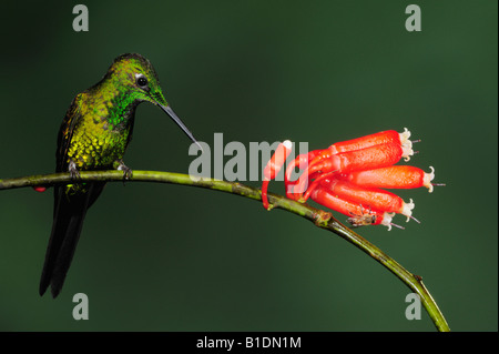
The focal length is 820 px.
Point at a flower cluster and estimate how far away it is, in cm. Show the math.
Location: (353, 178)
Edges: (264, 175), (433, 178)
Apparent span = √((433 - 264)² + (178 - 175)²) = 169 px
Actual span ≈ 6.7 cm
Distance = focal length × actual span / apparent span = 820 × 6.7 / 169 = 32.5 cm
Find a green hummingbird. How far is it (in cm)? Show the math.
Location: (95, 151)
Edges: (40, 293), (138, 56)
Apparent span = √((138 - 40)² + (293 - 56)²) = 256 px
Actual span ≈ 12.7 cm
Distance = focal length × actual span / apparent span = 820 × 12.7 / 256 = 40.7 cm
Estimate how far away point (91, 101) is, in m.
0.410
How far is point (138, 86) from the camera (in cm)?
37.9
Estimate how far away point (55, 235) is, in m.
0.380
